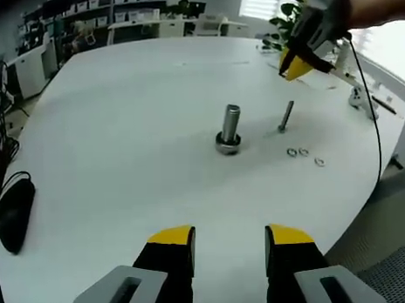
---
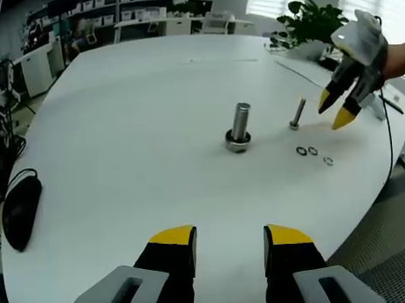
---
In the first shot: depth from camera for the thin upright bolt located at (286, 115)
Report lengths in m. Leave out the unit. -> 0.29
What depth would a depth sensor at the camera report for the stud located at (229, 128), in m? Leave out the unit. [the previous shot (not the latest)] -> 0.24
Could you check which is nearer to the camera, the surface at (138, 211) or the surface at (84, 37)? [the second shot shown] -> surface at (138, 211)
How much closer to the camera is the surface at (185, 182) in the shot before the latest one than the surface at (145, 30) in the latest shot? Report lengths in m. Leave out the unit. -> 3.78
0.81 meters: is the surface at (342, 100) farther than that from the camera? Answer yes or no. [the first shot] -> no
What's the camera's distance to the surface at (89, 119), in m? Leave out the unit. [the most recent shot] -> 0.31
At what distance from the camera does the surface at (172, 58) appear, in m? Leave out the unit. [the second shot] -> 0.58
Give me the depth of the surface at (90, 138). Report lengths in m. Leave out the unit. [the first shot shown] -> 0.27
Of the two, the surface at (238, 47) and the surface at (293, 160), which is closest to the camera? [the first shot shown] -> surface at (293, 160)
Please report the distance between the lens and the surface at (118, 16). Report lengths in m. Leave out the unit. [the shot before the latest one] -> 3.31
